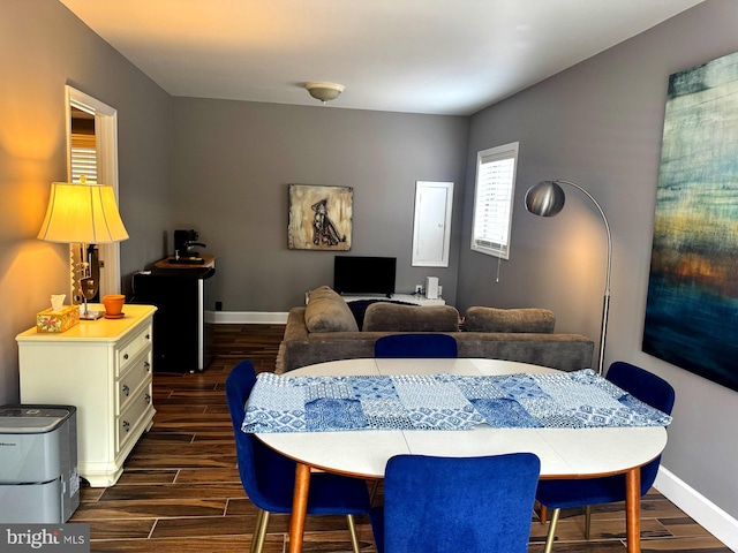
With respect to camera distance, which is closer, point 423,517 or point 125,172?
point 423,517

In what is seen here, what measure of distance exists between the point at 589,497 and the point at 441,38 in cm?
278

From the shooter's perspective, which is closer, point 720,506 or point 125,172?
point 720,506

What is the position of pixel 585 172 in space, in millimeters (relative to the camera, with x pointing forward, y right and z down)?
(3770, 1523, -735)

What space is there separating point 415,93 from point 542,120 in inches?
51.9

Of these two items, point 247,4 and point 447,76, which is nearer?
point 247,4

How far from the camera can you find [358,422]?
1.79 metres

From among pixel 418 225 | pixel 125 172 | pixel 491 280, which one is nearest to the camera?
pixel 125 172

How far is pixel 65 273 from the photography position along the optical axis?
10.4 ft

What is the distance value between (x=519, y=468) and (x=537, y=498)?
0.69m

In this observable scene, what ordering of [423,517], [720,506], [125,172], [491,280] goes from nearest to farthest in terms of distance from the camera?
1. [423,517]
2. [720,506]
3. [125,172]
4. [491,280]

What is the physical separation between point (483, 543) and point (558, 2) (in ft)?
8.50

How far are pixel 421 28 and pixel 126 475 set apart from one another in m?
3.05

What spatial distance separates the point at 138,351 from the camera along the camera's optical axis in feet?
9.95

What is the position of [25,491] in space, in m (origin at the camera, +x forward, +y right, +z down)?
(2.24, -1.44, 0.90)

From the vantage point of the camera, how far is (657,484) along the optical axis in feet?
9.67

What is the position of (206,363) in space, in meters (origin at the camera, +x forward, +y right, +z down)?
(4.63, -1.40, 0.75)

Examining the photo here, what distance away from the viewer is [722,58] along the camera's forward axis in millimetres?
2504

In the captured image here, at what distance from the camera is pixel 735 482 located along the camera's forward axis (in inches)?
96.5

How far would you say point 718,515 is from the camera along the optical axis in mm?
2516

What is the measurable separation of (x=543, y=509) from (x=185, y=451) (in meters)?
2.00

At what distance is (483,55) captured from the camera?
12.4 feet

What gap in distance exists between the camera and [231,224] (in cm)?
622
